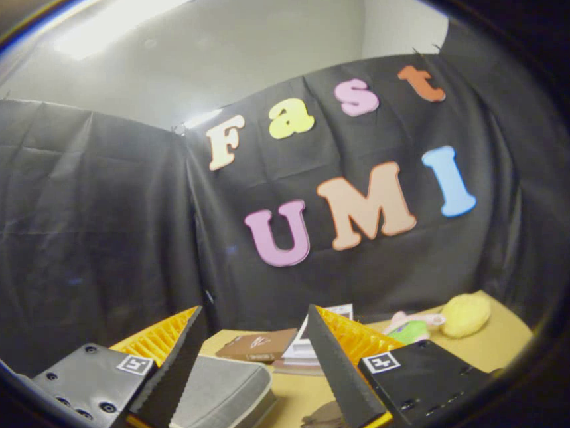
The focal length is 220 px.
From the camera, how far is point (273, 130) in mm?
1061

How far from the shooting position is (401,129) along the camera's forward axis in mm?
803

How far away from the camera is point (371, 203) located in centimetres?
86.1

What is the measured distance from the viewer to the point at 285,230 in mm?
1025

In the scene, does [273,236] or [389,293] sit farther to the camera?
[273,236]

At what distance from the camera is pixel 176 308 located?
0.87 metres

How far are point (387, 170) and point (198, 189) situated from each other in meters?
1.00

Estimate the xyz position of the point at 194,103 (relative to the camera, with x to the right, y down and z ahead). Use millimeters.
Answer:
(-578, -863, 1190)

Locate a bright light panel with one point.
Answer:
(123, 16)

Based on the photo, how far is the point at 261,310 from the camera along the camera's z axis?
3.306 feet

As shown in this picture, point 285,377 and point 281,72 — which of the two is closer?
point 285,377

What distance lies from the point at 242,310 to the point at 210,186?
0.82m

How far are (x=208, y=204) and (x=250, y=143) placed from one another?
17.77 inches

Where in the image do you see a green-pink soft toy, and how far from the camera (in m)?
[410, 327], 0.419 m

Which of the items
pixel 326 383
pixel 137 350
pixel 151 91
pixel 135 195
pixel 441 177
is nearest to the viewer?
pixel 137 350

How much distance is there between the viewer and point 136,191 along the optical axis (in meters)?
0.87

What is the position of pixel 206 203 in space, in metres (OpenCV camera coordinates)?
(-0.437, -0.070, 1.166)

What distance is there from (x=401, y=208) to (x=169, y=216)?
1.11m

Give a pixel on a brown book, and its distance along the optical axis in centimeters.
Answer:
[256,344], 59.5 centimeters

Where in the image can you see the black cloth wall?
(64,242)

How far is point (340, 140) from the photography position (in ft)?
3.07
